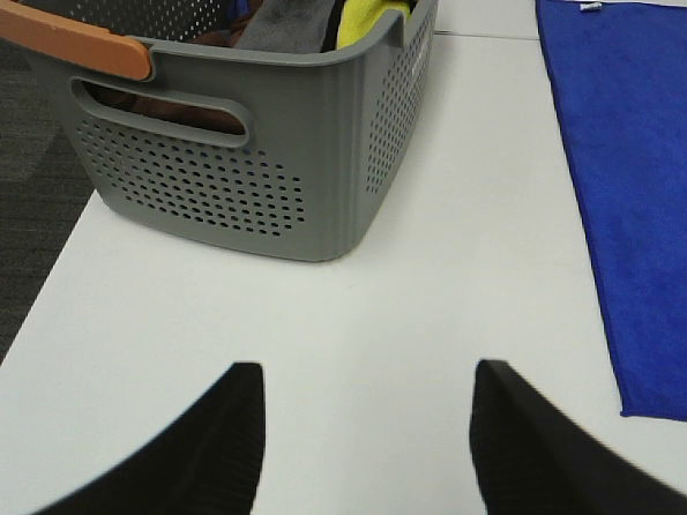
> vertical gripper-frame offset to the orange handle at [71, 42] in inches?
up 2.7 inches
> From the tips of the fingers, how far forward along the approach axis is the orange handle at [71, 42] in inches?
about 9.9 inches
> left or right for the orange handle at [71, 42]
left
